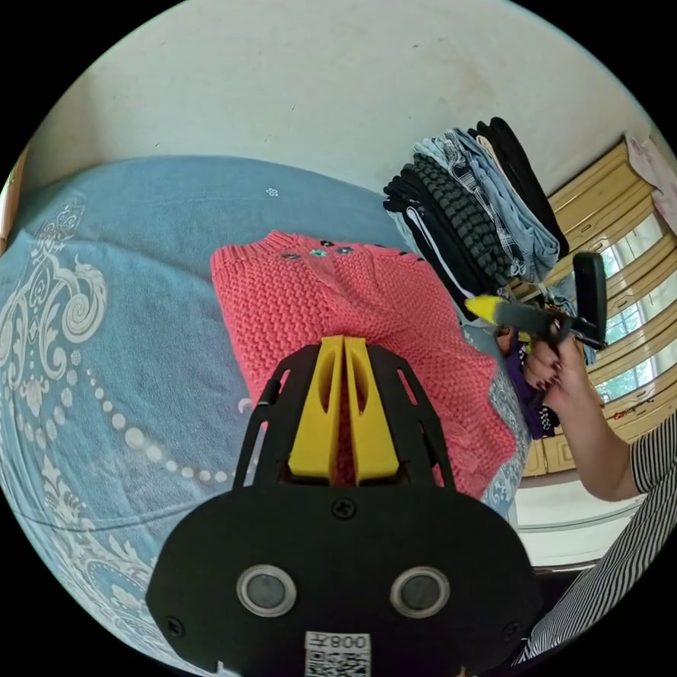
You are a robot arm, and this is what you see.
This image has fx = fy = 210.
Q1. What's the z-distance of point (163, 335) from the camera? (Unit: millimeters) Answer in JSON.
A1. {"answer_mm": 187}

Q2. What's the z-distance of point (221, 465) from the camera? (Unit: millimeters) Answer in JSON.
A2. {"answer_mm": 171}

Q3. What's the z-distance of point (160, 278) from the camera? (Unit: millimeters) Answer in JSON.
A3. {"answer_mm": 202}

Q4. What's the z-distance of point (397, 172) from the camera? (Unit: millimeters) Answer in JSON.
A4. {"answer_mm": 558}

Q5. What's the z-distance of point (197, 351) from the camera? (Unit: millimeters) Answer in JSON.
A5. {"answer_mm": 202}

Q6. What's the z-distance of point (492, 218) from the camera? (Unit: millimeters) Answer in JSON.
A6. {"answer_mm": 367}

